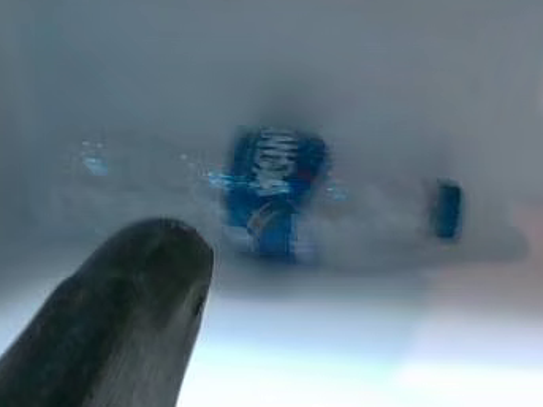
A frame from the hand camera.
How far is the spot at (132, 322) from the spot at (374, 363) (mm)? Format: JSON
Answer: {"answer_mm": 218}
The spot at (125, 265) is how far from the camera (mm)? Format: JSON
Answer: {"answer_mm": 82}
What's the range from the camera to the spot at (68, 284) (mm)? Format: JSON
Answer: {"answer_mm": 79}
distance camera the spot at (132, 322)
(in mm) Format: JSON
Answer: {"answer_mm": 74}
